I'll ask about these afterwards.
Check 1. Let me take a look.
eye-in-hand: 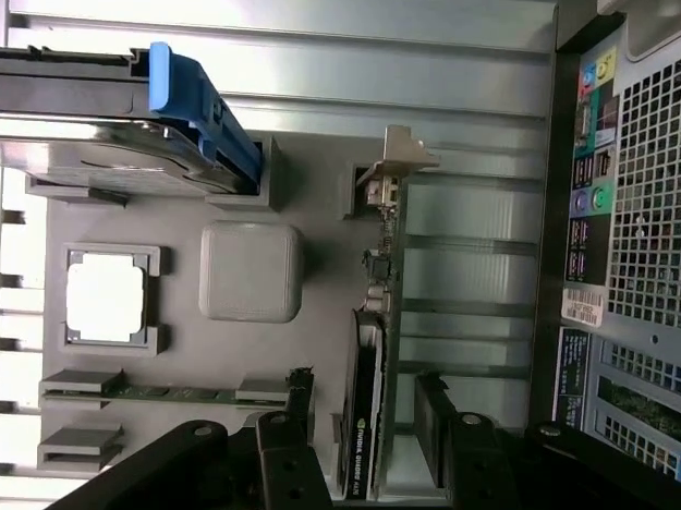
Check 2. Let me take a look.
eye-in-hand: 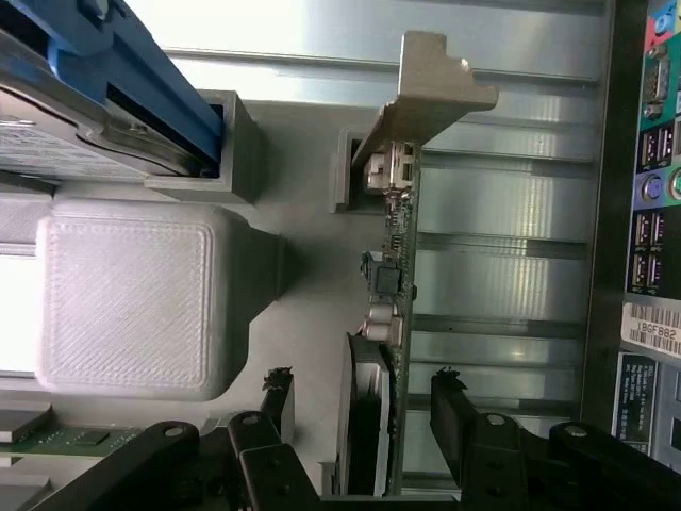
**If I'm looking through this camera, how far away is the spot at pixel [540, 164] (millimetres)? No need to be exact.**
~200 mm

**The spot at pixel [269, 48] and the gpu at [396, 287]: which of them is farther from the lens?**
the spot at pixel [269, 48]

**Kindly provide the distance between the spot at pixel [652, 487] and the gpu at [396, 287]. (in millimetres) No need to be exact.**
~72 mm

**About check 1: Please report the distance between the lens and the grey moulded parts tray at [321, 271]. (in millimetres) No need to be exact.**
~262 mm

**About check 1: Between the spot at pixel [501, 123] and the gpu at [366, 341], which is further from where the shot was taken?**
the spot at pixel [501, 123]

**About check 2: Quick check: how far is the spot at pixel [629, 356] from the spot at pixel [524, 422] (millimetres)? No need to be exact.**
~57 mm

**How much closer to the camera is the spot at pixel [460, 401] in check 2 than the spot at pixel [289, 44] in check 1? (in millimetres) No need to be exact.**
141 mm

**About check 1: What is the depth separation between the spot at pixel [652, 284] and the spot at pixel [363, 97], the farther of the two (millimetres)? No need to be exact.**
~79 mm

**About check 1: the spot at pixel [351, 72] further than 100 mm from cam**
yes

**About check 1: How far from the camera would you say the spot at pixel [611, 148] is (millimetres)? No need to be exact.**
~217 mm

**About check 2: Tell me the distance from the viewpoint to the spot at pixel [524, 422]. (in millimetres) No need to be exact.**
~204 mm

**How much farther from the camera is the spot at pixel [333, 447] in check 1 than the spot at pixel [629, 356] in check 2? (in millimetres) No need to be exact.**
69 mm

